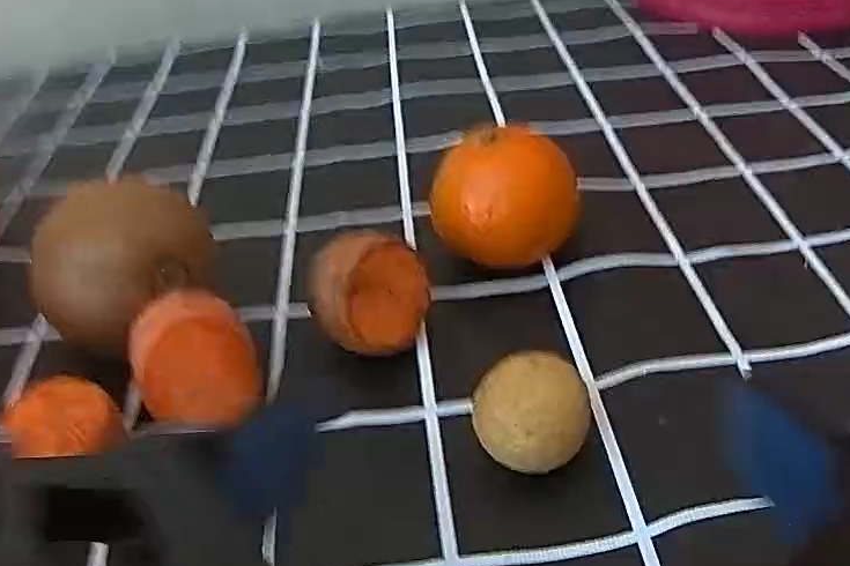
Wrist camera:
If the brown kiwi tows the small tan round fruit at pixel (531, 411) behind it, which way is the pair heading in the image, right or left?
left
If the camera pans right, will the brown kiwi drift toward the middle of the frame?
no
